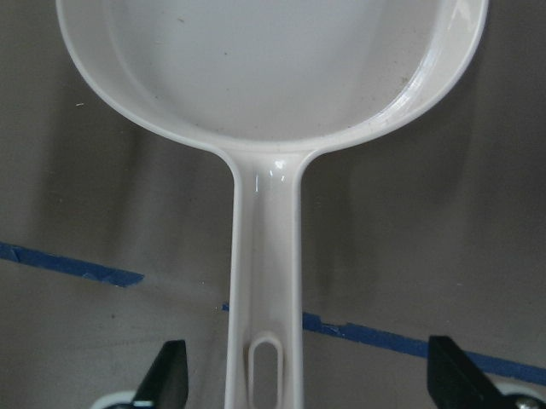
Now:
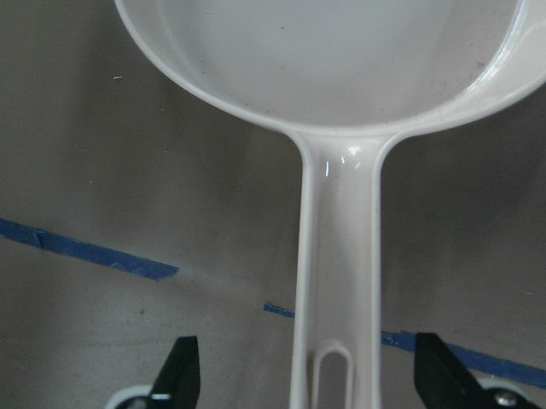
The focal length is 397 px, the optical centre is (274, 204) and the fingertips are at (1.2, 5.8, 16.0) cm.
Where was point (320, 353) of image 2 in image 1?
[254, 344]
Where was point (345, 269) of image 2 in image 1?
[274, 271]
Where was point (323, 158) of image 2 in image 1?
[255, 172]
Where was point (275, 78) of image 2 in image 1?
[221, 99]
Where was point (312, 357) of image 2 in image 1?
[248, 348]
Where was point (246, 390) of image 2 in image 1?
[209, 383]
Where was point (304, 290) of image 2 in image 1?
[238, 291]
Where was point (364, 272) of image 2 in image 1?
[290, 272]
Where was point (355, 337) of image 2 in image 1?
[285, 329]
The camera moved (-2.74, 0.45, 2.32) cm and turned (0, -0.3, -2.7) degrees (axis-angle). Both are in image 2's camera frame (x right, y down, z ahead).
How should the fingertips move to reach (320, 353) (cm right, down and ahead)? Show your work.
In image 1: (254, 344)
Lens distortion: small
With the camera's turn undone = (254, 344) rotated by (0, 0.3, 2.7) degrees = (250, 343)
Disparity in x = 250 − 320 = -70 px
Pixels from centre = 250 − 274 = -24 px
Depth = (focal length × move right − pixels from centre × move ahead) / disparity = (397 × (-2.74) − (-24) × 2.32) / (-70) = (-1087.78 − (-55.68)) / (-70) = -1032.1 / (-70) = 14.7 cm
Right of the camera = (x − centre x) × depth / focal length = (320 − 274) × 14.7 / 397 = 1.7 cm
Down from the camera = (y − centre y) × depth / focal length = (353 − 204) × 14.7 / 397 = 5.5 cm
From the fingertips = (right, down, depth) − fingertips = (1.7, 5.5, 14.7) − (1.2, 5.8, 16.0) = (0.5, -0.3, -1.3) cm
Is that point where the fingertips would close? yes
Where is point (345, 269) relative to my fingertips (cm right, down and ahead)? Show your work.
In image 1: (274, 271)
Lens distortion: small
With the camera's turn undone = (274, 271) rotated by (0, 0.3, 2.7) degrees = (273, 271)
Disparity in x = 273 − 345 = -72 px
Pixels from centre = 273 − 274 = -1 px
Depth = (focal length × move right − pixels from centre × move ahead) / disparity = (397 × (-2.74) − (-1) × 2.32) / (-72) = (-1087.78 − (-2.32)) / (-72) = -1085.46 / (-72) = 15.1 cm
Right of the camera = (x − centre x) × depth / focal length = (345 − 274) × 15.1 / 397 = 2.7 cm
Down from the camera = (y − centre y) × depth / focal length = (269 − 204) × 15.1 / 397 = 2.5 cm
From the fingertips = (right, down, depth) − fingertips = (2.7, 2.5, 15.1) − (1.2, 5.8, 16.0) = (1.5, -3.3, -0.9) cm
Is that point where the fingertips would close? no
